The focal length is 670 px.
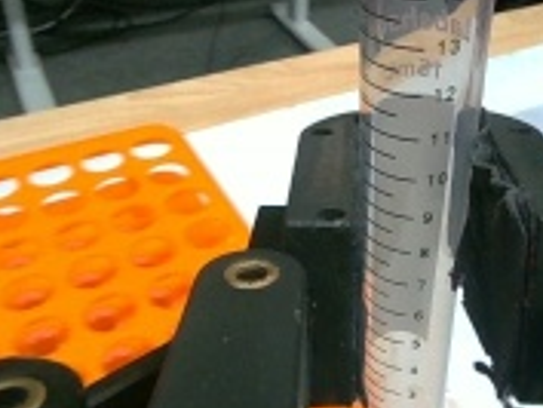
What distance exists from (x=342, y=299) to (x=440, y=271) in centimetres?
1.9

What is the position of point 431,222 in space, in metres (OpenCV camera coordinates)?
(0.021, 0.002, 0.088)

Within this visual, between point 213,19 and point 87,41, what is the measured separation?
14.46 inches

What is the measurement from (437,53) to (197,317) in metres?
0.036

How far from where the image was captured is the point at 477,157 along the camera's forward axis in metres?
0.089

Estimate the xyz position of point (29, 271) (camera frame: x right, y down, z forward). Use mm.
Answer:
(-88, 24, 260)

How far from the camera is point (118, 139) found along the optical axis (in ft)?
1.069

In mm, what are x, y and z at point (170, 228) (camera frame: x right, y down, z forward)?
(-40, 9, 277)

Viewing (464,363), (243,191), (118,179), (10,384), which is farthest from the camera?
(243,191)

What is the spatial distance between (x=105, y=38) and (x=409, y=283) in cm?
190.6

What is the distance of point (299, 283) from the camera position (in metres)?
0.071

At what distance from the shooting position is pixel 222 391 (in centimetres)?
5.8

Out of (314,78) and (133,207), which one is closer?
(133,207)

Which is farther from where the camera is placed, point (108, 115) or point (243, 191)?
point (108, 115)

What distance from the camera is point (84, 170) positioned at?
12.17 inches

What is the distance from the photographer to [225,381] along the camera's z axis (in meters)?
0.059

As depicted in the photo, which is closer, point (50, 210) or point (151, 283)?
point (151, 283)

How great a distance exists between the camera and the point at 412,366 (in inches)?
3.89

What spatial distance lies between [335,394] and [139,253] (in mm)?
191

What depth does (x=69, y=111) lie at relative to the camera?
469 mm

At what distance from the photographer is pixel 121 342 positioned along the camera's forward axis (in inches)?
9.25

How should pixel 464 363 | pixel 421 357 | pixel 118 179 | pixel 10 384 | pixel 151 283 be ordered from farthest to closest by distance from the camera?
pixel 118 179, pixel 464 363, pixel 151 283, pixel 421 357, pixel 10 384
